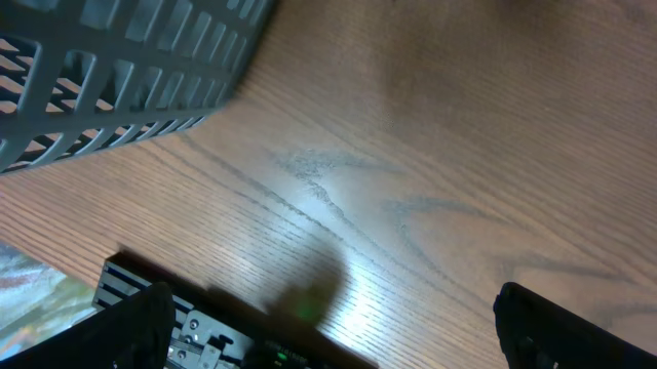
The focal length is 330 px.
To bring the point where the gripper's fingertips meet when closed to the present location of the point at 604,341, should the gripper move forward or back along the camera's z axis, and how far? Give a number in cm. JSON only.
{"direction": "back", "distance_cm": 3.3}

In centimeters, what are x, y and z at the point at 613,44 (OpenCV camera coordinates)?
(22.4, -11.2, 26.1)

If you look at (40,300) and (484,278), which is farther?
(40,300)

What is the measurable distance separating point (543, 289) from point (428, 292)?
10.3cm

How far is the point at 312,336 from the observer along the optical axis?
34.0cm

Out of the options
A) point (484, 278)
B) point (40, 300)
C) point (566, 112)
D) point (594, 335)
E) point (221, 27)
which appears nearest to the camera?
point (594, 335)

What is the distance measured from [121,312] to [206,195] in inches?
10.30

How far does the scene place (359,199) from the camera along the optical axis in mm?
308

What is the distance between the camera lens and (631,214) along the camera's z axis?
281mm

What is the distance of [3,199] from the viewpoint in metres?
0.357

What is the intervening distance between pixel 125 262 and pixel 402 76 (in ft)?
1.084

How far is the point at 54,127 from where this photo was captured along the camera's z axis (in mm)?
135

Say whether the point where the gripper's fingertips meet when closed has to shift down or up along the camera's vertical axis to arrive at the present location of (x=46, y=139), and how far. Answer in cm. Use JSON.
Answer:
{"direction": "up", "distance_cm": 5.3}

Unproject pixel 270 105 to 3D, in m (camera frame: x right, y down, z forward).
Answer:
(-0.055, -0.073, 0.304)

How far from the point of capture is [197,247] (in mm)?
338

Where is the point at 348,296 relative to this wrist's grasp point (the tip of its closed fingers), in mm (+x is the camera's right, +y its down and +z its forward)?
(19, 75, 231)

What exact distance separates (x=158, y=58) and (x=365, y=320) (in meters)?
0.283

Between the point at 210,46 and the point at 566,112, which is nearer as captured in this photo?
the point at 210,46

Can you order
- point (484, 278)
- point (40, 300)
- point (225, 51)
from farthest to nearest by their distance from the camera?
point (40, 300) → point (484, 278) → point (225, 51)

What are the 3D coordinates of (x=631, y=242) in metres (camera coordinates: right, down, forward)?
(0.260, 0.049, 0.285)

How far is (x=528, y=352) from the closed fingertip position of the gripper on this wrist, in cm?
5.1

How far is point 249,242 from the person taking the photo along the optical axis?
33.0cm

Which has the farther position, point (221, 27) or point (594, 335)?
point (221, 27)

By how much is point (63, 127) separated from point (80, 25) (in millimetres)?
46

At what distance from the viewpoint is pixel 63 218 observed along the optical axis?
1.156ft

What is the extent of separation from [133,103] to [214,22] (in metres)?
0.071

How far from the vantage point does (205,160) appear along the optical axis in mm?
321
